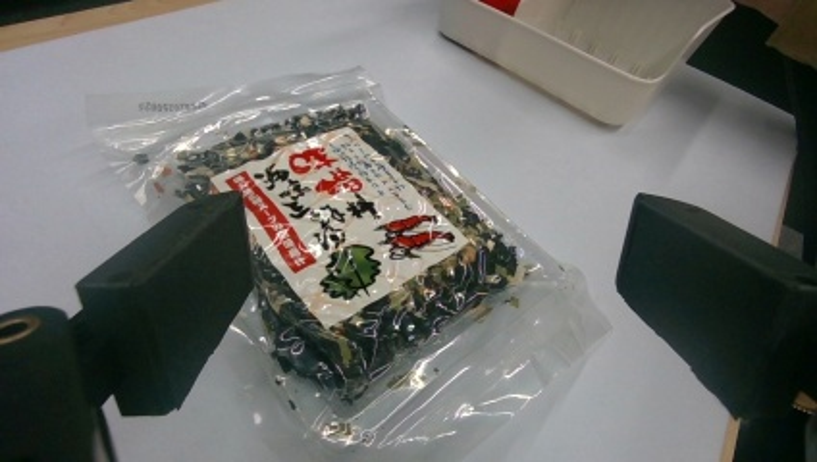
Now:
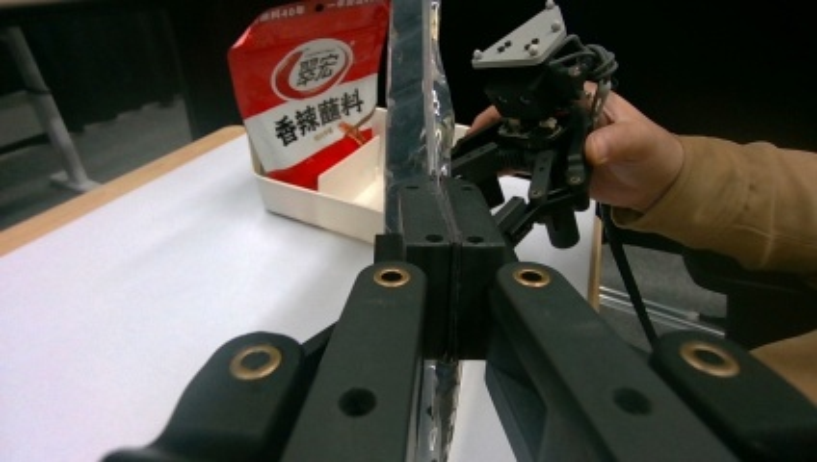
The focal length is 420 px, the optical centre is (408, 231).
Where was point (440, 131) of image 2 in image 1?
moved
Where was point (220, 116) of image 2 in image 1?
out of view
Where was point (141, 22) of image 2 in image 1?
out of view
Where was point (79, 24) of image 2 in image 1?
out of view
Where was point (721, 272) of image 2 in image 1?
out of view
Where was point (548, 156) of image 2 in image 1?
out of view
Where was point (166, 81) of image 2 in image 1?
out of view
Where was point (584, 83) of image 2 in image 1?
out of view
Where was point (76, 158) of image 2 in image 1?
out of view
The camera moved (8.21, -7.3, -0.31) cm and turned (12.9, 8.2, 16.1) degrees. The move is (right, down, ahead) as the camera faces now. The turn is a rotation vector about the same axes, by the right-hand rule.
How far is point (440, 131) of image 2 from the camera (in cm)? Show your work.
Same point in image 1: it moved, so can't triangulate
Estimated depth ≈ 13.3 cm
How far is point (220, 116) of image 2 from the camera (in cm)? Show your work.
Same point in image 1: out of view, so can't triangulate
Estimated depth ≈ 139.6 cm
